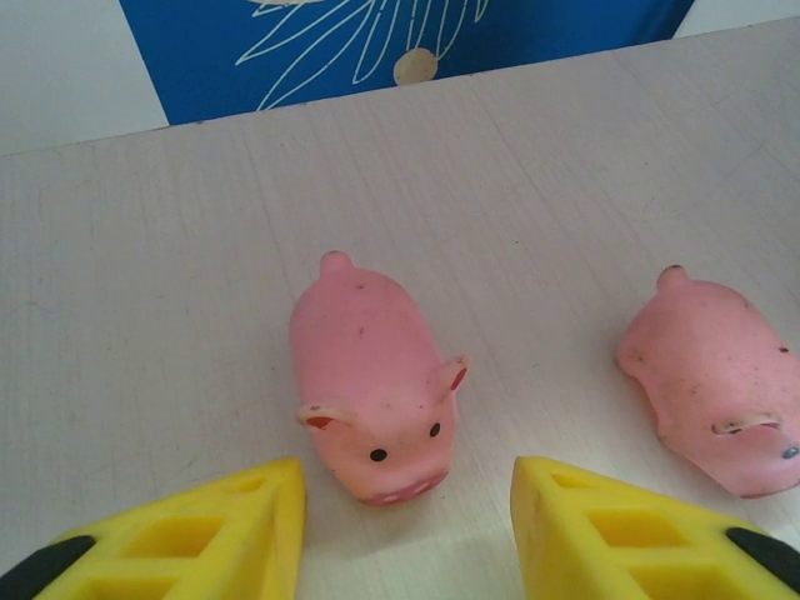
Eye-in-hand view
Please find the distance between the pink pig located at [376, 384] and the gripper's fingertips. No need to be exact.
1in
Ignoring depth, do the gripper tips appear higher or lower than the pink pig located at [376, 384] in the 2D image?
lower
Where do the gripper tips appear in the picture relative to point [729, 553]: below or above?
above
